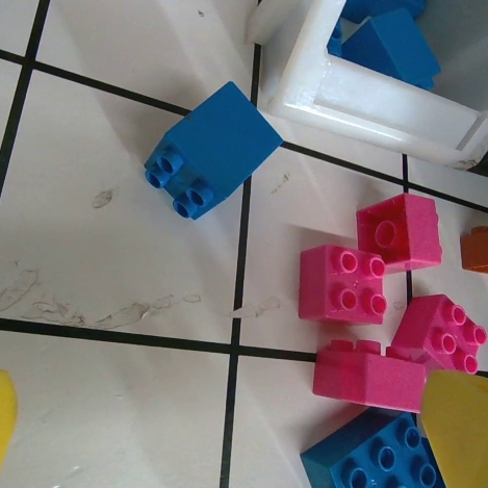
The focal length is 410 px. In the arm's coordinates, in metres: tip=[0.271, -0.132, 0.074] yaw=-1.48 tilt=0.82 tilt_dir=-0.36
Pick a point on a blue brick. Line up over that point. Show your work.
Blue brick: pixel (211, 149)
Going straight down, the gripper lands at: (139, 374)
Offset right in the picture: about 0.014 m
Offset up in the picture: about 0.079 m
Picture right, in the arm's axes = (cos(yaw), sin(yaw)) = (cos(-1.48), sin(-1.48)) = (0.091, -0.996)
Picture up, in the arm's axes = (-sin(yaw), cos(yaw)) = (0.996, 0.091)
Move = offset right * picture right + offset up * picture up = 0.014 * (0.091, -0.996) + 0.079 * (0.996, 0.091) = (0.080, -0.007) m
New position = tip + move = (0.271, -0.132) + (0.080, -0.007) = (0.351, -0.139) m
Distance to move = sqrt(0.080^2 + (-0.007)^2) = 0.080 m
Lined up before the move (within 0.02 m)? 0.080 >= 0.02, so no
